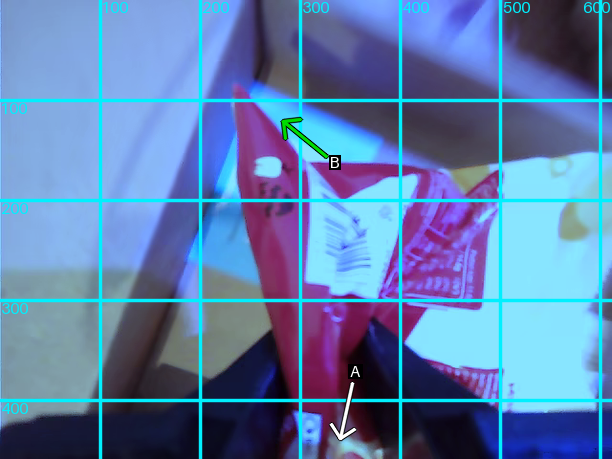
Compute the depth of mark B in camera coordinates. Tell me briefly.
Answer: I'd estimate 207 mm.
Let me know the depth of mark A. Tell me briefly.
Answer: Roughly 95 mm.
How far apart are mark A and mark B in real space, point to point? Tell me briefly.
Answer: roughly 151 mm
